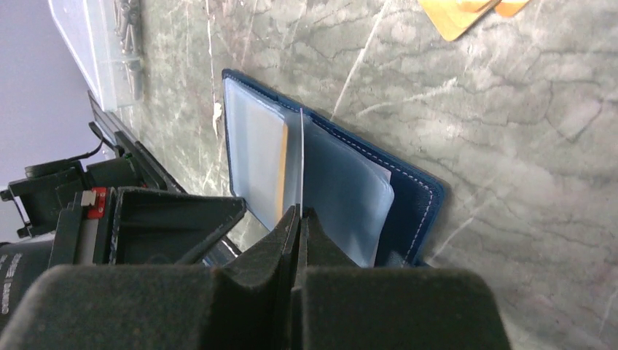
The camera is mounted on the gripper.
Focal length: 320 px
Input: How far apart are point (130, 104) and point (360, 188) in real space, point to point? Report lengths in cm. Tell me briefly.
Output: The actual distance between point (130, 104) and point (360, 188) is close to 33.6 cm.
Input: How far apart are point (353, 30) and point (309, 23) in real space, point to point? Report lengths in cm. Tell me briefly.
Output: The actual distance between point (353, 30) and point (309, 23) is close to 2.7 cm.
Input: How far apart are point (553, 162) and point (407, 77) in real space, point to point? Report lengths in cm. Tell me briefly.
Output: The actual distance between point (553, 162) and point (407, 77) is close to 5.6 cm.
Input: Quick one: depth of point (553, 162)? Report lengths in cm. Tell me briefly.
Output: The range from the camera to point (553, 162) is 9.3 cm.
Input: Can you tell how far point (309, 23) is from the camera? Report lengths in cm. Tell me briefly.
Output: Seen from the camera, point (309, 23) lies at a depth of 14.7 cm.
Input: Looking at this photo, would you say point (130, 104) is nearer to the camera than point (360, 188)? Answer yes or no.
Output: No
